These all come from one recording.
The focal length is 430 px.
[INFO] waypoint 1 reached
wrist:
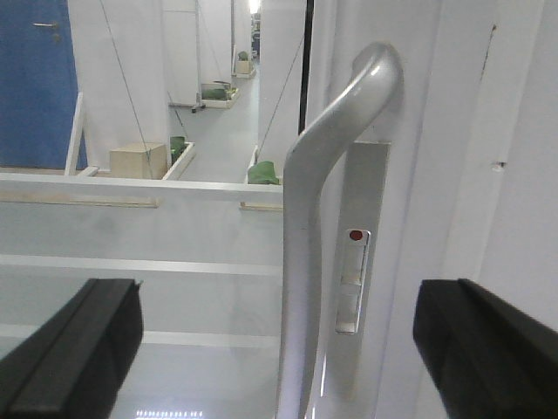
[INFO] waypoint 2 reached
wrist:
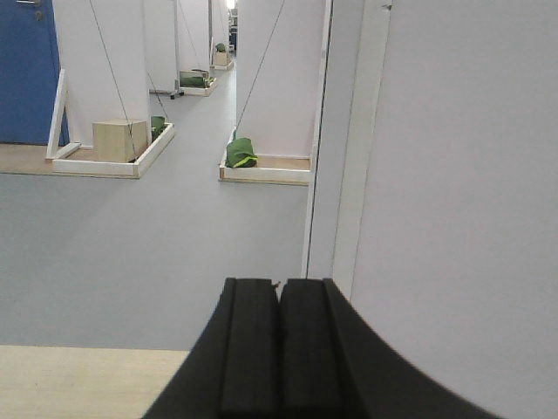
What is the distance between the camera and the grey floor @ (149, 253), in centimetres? 185.7
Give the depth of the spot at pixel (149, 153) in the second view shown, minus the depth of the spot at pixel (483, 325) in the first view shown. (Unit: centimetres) 277.3
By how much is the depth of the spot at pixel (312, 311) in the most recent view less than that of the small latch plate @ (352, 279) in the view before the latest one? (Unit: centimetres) 23.0
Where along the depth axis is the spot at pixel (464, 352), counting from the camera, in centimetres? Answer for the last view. 61.8
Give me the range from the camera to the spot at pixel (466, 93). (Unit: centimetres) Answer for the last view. 50.0
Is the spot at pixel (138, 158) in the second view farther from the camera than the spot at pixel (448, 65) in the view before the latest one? Yes.
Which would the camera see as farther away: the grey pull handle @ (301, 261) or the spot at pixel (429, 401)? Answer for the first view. spot at pixel (429, 401)
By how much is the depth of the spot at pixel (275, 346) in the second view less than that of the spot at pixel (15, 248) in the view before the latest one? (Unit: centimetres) 24.1
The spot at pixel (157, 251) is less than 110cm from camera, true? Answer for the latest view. No.
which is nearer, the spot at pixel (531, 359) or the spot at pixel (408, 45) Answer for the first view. spot at pixel (531, 359)
